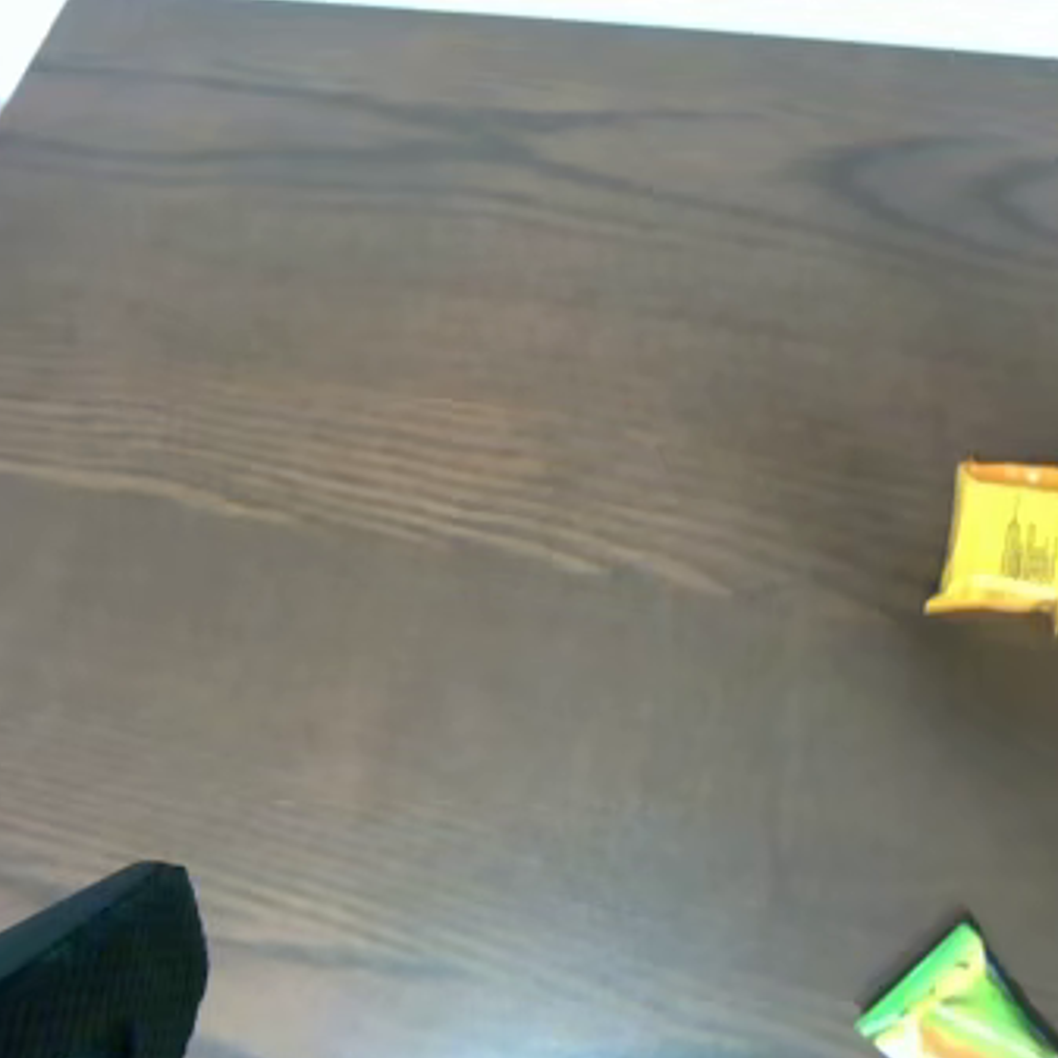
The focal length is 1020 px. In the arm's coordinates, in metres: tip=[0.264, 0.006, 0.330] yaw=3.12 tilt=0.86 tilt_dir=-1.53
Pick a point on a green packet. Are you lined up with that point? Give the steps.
Green packet: pixel (949, 1021)
Spot straight below the gripper: (719, 980)
Error right in the picture ≈ 0.085 m
Error up in the picture ≈ -0.014 m
Picture right, in the arm's axes = (cos(yaw), sin(yaw)) = (cos(3.12), sin(3.12)) = (-1.000, 0.022)
Picture up, in the arm's axes = (-sin(yaw), cos(yaw)) = (-0.022, -1.000)
Move = error right * picture right + error up * picture up = 0.085 * (-1.000, 0.022) + (-0.014) * (-0.022, -1.000) = (-0.085, 0.016) m
New position = tip + move = (0.264, 0.006) + (-0.085, 0.016) = (0.179, 0.022) m
Length of the move = sqrt((-0.085)^2 + 0.016^2) = 0.086 m
Lined up (within 0.02 m)? 0.086 >= 0.02, so no
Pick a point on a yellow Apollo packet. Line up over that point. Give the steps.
Yellow Apollo packet: pixel (1018, 500)
Spot straight below the gripper: (719, 980)
Error right in the picture ≈ 0.134 m
Error up in the picture ≈ 0.196 m
Picture right, in the arm's axes = (cos(yaw), sin(yaw)) = (cos(3.12), sin(3.12)) = (-1.000, 0.022)
Picture up, in the arm's axes = (-sin(yaw), cos(yaw)) = (-0.022, -1.000)
Move = error right * picture right + error up * picture up = 0.134 * (-1.000, 0.022) + 0.196 * (-0.022, -1.000) = (-0.138, -0.193) m
New position = tip + move = (0.264, 0.006) + (-0.138, -0.193) = (0.126, -0.187) m
Length of the move = sqrt((-0.138)^2 + (-0.193)^2) = 0.237 m
Already lined up (within 0.02 m)? 0.237 >= 0.02, so no
